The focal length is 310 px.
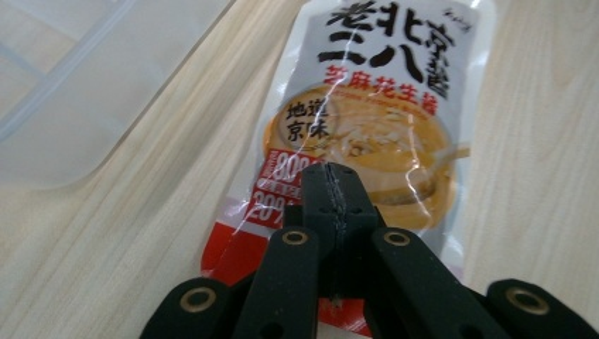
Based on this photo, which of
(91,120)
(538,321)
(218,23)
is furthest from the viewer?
(218,23)

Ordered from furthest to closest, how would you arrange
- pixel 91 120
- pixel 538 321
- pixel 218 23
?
pixel 218 23, pixel 91 120, pixel 538 321

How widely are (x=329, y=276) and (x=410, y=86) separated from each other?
81mm

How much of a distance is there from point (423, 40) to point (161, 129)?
11.5 centimetres

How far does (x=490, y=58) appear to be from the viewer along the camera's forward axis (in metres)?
0.150

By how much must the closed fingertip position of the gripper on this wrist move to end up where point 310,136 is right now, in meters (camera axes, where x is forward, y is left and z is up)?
(0.002, 0.006, 0.020)

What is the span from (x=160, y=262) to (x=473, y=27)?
17.5 cm

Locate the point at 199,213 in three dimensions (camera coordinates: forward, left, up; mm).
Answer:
(120, 39, -17)

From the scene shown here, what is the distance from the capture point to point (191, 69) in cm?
13.7

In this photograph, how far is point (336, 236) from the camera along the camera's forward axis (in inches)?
2.90

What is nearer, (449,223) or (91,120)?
(91,120)

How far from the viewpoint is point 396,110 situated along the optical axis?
11.6 centimetres

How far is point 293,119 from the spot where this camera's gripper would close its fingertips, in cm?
3.0

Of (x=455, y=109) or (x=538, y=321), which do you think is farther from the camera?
(x=455, y=109)

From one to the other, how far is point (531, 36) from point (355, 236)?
0.158 meters

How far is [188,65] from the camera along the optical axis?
0.137m

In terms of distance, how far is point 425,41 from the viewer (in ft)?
0.418

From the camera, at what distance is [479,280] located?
0.121 m

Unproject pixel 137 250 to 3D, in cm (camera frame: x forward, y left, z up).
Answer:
(11.4, 6.1, -3.0)

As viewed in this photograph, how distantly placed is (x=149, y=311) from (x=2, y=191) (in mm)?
73

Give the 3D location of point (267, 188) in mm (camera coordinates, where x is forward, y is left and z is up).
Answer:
(113, 12, -7)

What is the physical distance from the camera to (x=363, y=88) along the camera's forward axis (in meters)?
0.118

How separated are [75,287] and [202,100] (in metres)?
0.085

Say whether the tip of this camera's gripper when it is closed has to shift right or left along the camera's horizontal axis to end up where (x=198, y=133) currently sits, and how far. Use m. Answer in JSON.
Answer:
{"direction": "left", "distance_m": 0.052}

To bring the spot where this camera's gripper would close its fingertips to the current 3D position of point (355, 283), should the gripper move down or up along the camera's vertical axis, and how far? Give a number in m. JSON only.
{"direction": "down", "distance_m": 0.021}

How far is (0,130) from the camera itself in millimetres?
71
